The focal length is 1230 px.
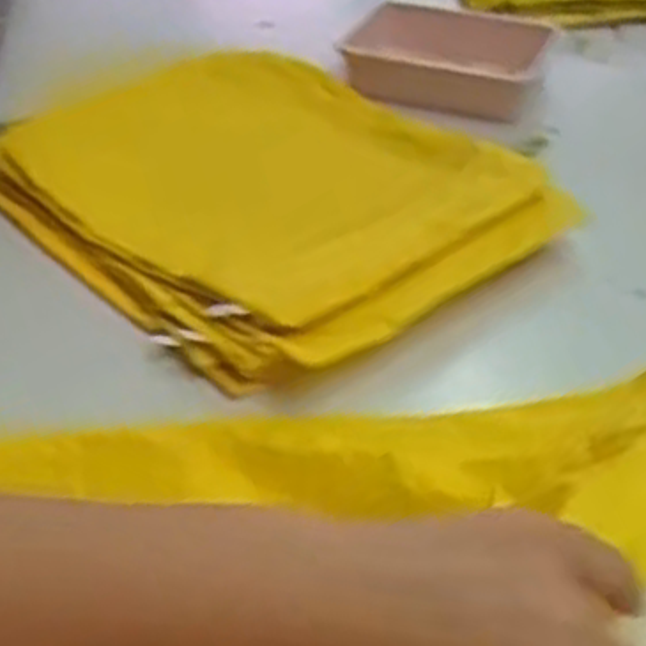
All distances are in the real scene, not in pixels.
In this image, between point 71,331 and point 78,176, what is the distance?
0.252 m

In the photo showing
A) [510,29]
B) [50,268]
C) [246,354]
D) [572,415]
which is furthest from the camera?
[510,29]

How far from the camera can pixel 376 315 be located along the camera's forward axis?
75.7cm

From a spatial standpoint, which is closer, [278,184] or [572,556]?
[572,556]

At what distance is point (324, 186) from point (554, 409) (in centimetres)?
42.9

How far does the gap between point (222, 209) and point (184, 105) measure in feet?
0.303

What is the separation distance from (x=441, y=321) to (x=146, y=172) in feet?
1.142

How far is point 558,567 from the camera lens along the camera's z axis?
0.352 m

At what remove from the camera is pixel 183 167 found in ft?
3.374

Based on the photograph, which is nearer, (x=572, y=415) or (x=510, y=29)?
(x=572, y=415)

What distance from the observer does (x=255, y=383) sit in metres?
0.731

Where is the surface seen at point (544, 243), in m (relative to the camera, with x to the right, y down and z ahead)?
(0.147, -0.053, 0.829)

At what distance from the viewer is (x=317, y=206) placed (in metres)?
1.048

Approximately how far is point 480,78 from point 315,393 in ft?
1.378

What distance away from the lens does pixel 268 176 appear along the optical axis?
1.038 metres

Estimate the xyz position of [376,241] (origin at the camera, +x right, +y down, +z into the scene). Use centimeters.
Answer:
(3.5, -5.5, 82.7)

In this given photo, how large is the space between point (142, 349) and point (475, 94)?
430mm

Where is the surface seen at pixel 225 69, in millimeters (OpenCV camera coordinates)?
(-81, -212, 1025)

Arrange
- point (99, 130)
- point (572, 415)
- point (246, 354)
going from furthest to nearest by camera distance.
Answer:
point (99, 130) → point (246, 354) → point (572, 415)

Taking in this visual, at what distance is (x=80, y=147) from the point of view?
998mm

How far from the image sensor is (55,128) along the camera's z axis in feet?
3.242

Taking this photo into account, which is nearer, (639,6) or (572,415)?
(572,415)

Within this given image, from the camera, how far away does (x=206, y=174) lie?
3.391 feet
